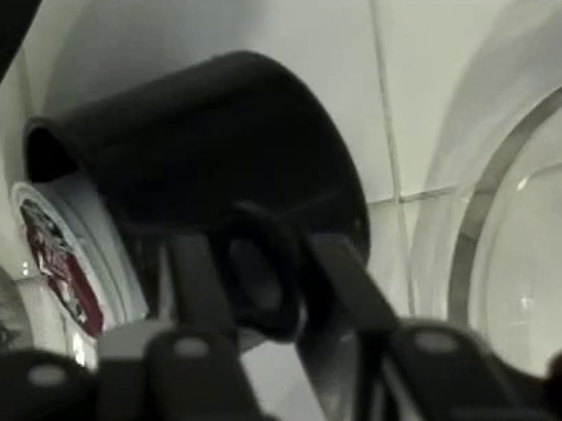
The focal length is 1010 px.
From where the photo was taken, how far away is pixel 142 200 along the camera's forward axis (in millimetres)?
216

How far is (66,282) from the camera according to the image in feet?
0.831

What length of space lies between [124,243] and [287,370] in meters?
0.114

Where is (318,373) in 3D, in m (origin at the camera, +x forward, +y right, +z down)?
(0.168, 0.005, 0.026)

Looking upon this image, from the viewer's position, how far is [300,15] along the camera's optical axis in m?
0.305

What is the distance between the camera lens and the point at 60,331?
0.918 ft

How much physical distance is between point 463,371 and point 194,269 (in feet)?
0.142

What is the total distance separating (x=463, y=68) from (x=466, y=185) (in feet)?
0.121

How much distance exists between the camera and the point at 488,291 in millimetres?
324

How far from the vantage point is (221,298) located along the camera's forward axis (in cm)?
14.4

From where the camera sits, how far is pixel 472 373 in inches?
5.05

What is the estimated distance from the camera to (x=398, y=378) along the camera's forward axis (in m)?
0.130

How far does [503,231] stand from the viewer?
0.319m

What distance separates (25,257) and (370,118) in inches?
4.51

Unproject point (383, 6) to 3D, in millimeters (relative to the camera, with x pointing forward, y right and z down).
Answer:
(317, 30, -62)

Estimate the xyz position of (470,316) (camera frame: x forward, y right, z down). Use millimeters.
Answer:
(320, 54, 32)
